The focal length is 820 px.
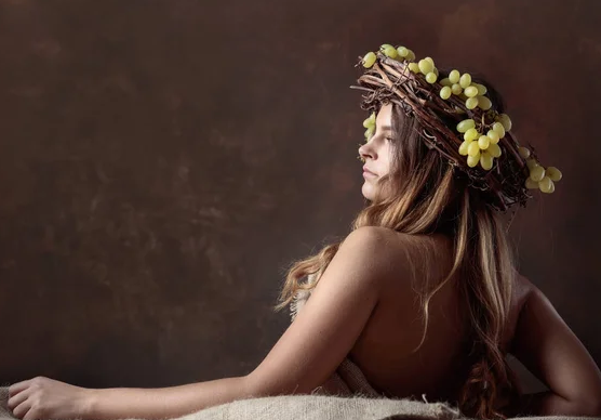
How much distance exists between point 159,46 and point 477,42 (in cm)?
98

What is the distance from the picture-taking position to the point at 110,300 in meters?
2.52

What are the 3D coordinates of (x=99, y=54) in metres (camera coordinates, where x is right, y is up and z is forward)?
(-0.60, 0.47, 2.48)

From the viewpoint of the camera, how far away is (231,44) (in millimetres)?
2538

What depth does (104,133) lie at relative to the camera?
97.8 inches

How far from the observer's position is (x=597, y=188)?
251cm

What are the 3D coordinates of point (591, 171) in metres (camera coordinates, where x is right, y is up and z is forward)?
(0.89, 0.12, 2.52)

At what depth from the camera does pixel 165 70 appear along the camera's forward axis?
8.23ft

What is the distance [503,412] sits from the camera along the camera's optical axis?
1863 mm

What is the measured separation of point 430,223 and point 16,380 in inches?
55.7

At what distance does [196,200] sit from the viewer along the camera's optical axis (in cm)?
255

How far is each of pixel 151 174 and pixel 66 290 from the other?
43cm

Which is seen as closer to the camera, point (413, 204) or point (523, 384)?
point (413, 204)

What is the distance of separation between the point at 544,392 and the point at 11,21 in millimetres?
1804

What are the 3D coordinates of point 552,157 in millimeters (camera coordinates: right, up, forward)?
(783, 163, 2551)

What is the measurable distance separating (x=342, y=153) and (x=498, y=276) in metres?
0.86

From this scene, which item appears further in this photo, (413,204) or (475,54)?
(475,54)

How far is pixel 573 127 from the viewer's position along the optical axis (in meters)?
2.53

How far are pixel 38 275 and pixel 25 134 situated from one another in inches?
16.6

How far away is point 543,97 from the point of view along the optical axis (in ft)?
8.38

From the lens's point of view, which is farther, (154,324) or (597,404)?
(154,324)
